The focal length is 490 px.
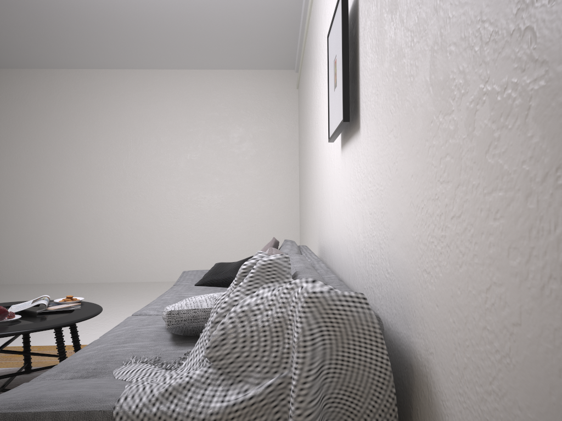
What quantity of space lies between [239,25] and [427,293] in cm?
526

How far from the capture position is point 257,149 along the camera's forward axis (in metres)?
7.42

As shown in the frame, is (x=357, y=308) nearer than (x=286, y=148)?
Yes

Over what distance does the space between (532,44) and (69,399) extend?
124 centimetres

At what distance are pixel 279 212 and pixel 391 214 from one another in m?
5.97

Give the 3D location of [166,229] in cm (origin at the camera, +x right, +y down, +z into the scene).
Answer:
(-203, 28, 734)

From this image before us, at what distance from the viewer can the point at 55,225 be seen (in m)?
7.26

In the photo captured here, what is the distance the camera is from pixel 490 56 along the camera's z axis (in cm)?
79

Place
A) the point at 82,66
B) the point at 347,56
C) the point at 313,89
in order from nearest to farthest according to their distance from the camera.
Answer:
the point at 347,56
the point at 313,89
the point at 82,66

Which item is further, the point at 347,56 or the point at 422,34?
the point at 347,56

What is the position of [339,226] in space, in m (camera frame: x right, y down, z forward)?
(0.22, 0.09, 2.72)

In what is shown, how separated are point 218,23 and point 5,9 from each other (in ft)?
7.38

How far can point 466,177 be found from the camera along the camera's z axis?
0.90 metres

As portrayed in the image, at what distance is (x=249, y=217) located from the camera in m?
7.40

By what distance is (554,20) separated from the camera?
610mm

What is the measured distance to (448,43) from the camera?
3.22 ft

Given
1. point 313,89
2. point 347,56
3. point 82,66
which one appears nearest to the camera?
point 347,56

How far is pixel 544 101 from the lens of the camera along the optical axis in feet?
2.08

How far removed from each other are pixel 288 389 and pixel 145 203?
6.60m

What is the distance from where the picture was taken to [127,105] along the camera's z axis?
7334 mm

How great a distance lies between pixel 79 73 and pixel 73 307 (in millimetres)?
5641

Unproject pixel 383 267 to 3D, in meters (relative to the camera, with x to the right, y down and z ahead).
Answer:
(0.27, 0.19, 1.60)

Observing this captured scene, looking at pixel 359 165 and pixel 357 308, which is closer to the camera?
pixel 357 308
